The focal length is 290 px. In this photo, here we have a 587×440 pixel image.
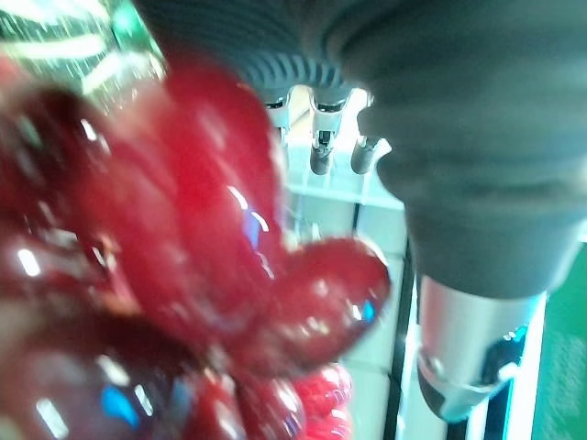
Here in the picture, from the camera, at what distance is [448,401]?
2.97 inches

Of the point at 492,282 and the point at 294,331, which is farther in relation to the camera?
the point at 294,331

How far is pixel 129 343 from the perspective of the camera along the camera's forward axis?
73 millimetres

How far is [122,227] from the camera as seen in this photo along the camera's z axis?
66 millimetres

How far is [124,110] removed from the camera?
0.206 feet

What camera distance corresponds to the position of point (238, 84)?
0.067m

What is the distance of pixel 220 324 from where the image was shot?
0.254ft

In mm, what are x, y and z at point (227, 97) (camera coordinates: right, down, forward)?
(-16, -31, 65)

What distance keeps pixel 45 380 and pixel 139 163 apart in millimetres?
50

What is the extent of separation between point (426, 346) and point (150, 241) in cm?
6.9

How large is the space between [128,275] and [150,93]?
4.2 centimetres

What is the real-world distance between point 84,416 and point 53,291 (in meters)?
0.033

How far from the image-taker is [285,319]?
76 millimetres

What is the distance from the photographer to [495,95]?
35 millimetres

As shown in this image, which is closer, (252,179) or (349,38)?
(349,38)

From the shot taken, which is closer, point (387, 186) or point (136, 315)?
point (387, 186)

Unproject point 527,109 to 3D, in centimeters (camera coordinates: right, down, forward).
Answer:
(2.8, -1.5, 3.5)

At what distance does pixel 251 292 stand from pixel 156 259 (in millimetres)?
25

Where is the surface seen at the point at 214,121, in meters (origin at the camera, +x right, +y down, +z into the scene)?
(-0.019, -0.026, 0.064)

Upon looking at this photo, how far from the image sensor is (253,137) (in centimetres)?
6.9
